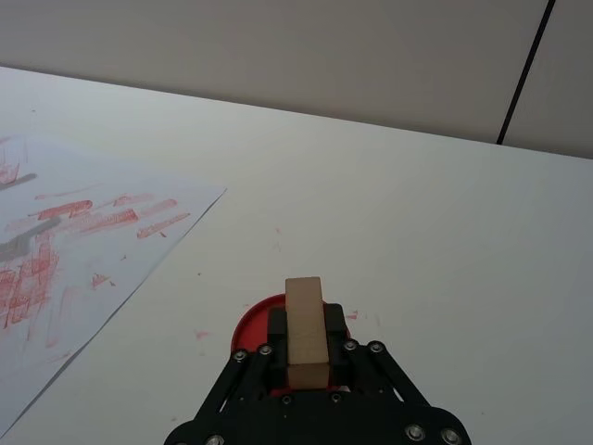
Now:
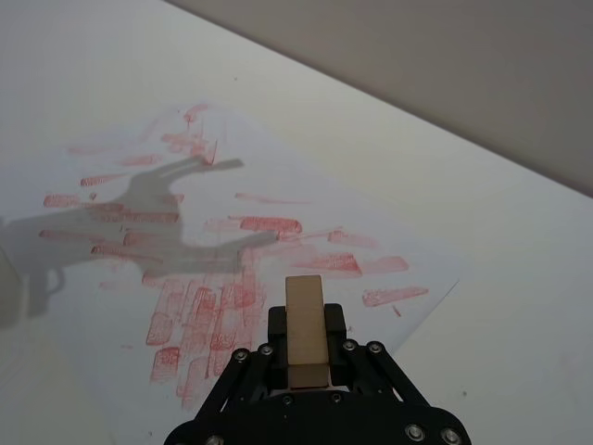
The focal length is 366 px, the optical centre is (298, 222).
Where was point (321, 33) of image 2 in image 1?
[103, 49]
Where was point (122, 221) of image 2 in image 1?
out of view
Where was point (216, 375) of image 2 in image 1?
[13, 322]
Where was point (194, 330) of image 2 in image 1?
out of view
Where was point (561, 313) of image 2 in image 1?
[290, 196]
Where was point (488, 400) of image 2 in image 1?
[227, 267]
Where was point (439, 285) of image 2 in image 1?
[199, 207]
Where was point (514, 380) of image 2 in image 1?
[248, 249]
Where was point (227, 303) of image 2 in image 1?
[25, 274]
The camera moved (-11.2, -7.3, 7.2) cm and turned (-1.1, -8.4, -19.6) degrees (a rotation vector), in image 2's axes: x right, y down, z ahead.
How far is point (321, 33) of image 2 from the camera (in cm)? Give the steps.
Match in image 1: (103, 49)
Lens distortion: small
Corrected for the turn = (103, 49) rotated by (1.1, 8.4, 19.6) degrees = (230, 5)
Disparity in x = 230 - 321 = -91 px
Pixels from centre = 230 - 298 = -68 px
Depth = (focal length · move right - pixels from centre · move ahead) / disparity = (366 · (-11.2) - (-68) · 7.2) / (-91) = (-4099.2 - (-489.6)) / (-91) = -3609.6 / (-91) = 39.7 cm
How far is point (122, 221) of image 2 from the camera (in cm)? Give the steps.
Match in image 1: out of view, so can't triangulate
Estimated depth ≈ 24.0 cm
